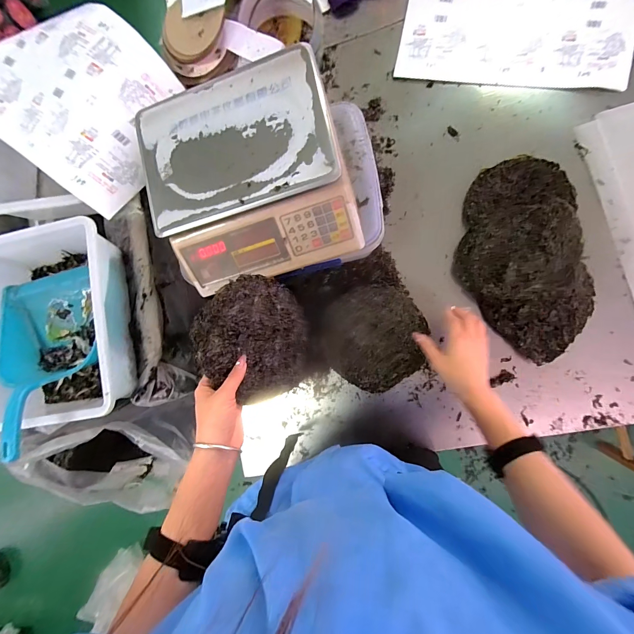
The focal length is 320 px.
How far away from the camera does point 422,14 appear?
2.435 ft

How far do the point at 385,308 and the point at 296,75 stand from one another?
406mm

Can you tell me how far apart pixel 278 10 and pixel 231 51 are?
22.5 cm

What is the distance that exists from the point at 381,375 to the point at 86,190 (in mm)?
625

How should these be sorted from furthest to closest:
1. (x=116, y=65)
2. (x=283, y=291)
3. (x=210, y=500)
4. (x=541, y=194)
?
(x=541, y=194) > (x=116, y=65) > (x=283, y=291) > (x=210, y=500)

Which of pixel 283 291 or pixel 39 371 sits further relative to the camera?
pixel 39 371

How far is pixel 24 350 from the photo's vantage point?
616mm

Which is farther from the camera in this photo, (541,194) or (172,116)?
(541,194)

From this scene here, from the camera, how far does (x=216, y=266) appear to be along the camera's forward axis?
570 mm

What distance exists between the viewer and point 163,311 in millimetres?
649

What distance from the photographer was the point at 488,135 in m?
0.71

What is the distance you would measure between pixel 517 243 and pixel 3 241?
1.01m

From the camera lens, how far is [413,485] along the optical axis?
0.32 m

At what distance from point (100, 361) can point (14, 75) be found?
0.59 m

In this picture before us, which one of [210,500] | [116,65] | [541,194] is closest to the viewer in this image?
[210,500]

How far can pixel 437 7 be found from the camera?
2.422 ft

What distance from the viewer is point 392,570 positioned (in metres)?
0.20

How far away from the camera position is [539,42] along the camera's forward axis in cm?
70.8

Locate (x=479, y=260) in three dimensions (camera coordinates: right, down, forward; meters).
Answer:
(0.335, -0.115, 0.654)

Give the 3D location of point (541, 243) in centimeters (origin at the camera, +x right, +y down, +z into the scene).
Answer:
(42.7, -14.0, 60.6)

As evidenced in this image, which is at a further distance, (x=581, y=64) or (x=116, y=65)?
(x=581, y=64)

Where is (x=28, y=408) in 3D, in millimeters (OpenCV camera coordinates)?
(-578, 183, 638)

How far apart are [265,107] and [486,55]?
1.919 ft
